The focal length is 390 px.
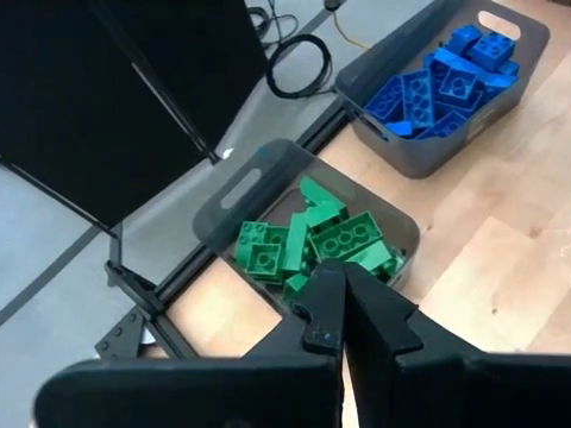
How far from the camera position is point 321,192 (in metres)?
0.39

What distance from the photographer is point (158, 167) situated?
159.3 centimetres

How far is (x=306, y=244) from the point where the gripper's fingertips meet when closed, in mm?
281

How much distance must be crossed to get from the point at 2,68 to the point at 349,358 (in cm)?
134.3

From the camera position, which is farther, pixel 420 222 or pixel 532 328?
pixel 420 222

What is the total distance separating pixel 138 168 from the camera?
5.052 feet

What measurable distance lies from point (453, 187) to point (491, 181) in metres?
0.04

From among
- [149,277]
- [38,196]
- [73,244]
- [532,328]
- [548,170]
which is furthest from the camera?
[38,196]

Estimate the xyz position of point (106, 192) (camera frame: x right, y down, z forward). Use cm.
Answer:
(-69.9, -8.6, 154.1)

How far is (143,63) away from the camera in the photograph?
1.27 metres

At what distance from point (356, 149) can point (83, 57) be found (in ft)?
3.43

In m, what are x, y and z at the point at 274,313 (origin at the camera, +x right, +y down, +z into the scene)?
(-0.011, 0.105, 0.408)

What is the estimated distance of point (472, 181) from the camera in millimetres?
411

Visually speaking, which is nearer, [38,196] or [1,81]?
[1,81]

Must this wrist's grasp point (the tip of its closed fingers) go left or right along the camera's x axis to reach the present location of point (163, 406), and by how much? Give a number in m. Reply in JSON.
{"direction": "left", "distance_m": 0.027}

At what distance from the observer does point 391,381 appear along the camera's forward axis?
6.0 centimetres

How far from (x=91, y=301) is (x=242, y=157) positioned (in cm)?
83.6

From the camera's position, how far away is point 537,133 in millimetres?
414

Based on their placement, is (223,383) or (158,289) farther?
(158,289)

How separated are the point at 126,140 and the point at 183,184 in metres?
0.32

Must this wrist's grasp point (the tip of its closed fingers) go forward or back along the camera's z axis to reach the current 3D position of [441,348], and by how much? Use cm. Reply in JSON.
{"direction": "back", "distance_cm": 4.9}

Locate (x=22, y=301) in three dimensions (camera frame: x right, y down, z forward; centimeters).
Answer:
(-112.0, 37.3, 168.0)

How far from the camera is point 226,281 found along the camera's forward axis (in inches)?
17.39

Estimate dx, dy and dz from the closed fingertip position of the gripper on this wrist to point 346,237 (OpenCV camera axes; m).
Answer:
(0.043, 0.002, 0.256)

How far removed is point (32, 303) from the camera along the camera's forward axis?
5.419ft

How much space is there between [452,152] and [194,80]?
1.27 meters

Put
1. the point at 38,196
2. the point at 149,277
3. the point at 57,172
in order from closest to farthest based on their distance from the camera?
the point at 57,172
the point at 149,277
the point at 38,196
